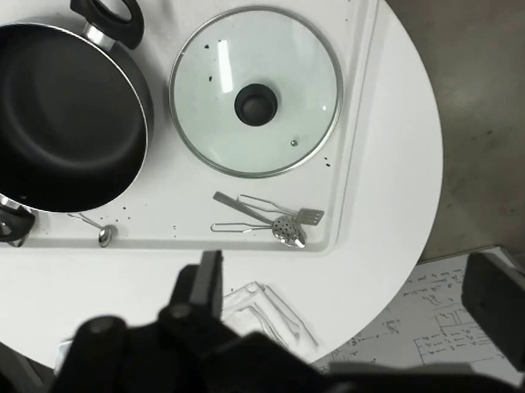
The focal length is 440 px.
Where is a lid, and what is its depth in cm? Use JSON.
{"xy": [256, 93], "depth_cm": 59.9}
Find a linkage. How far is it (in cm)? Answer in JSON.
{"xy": [137, 360], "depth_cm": 10.8}
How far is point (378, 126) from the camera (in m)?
0.639
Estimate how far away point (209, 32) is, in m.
0.596
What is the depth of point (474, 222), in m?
1.524
